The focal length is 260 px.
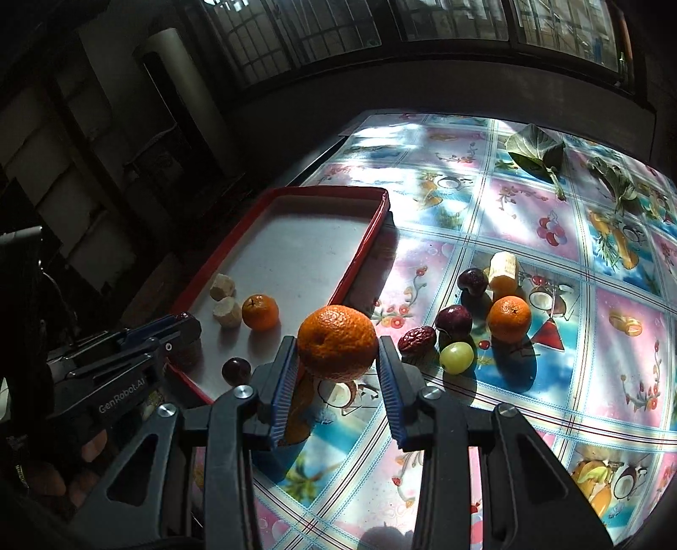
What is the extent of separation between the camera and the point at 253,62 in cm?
136.3

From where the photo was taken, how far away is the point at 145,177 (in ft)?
3.815

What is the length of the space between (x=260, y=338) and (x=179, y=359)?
9.7 centimetres

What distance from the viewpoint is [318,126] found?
1410 millimetres

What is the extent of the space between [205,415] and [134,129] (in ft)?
6.487

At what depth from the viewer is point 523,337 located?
0.168 m

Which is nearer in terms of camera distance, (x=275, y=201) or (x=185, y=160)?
(x=275, y=201)

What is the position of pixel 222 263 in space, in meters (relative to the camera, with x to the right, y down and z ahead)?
(-0.158, -0.021, 0.340)

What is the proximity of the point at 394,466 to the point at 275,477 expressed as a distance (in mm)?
94

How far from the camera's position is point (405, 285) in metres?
0.240

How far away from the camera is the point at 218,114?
58.01 inches

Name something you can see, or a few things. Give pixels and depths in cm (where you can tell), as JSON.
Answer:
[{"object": "pale chunk", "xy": [503, 266], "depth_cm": 18.6}, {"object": "green grape", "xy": [455, 358], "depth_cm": 16.4}, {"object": "patterned tablecloth", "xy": [614, 347]}]

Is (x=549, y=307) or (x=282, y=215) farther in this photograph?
(x=282, y=215)

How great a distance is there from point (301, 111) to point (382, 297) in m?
1.572

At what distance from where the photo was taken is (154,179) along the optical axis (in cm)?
122.0

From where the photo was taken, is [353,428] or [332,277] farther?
[332,277]

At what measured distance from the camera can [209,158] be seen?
1.516 m

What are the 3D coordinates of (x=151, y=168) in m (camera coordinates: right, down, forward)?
(-1.112, -0.668, 1.184)
